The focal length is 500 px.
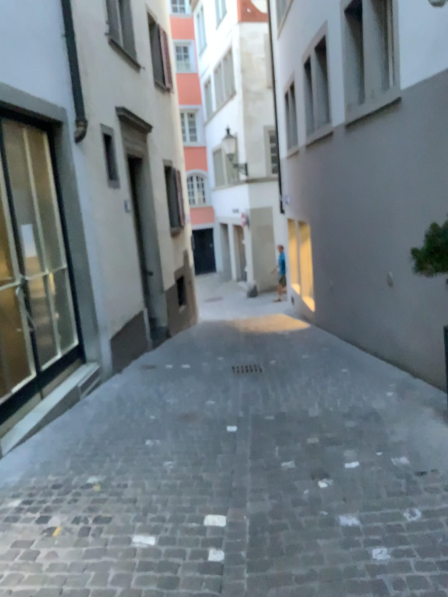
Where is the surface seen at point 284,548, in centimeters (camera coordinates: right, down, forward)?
(28, 117, 229)

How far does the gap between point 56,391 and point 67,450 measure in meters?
1.30

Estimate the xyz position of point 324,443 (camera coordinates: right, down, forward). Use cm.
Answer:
(71, 105, 351)

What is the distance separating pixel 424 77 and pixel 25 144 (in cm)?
358

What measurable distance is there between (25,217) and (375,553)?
3.86 metres

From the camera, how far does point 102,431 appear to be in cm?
402

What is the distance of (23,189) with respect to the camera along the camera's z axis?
4516 mm

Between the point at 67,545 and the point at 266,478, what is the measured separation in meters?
1.19

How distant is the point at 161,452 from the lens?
11.6 ft

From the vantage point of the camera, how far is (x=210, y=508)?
2.70 m

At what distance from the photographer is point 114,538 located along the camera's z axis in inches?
96.3

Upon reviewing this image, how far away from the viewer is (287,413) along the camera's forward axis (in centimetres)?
429

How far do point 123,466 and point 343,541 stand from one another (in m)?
1.58

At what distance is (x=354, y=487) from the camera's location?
9.19 feet

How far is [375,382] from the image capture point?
4898 mm

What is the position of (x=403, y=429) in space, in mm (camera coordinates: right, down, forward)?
(1296, 984, 3615)

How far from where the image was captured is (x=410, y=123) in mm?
4559

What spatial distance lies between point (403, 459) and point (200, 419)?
1.73m
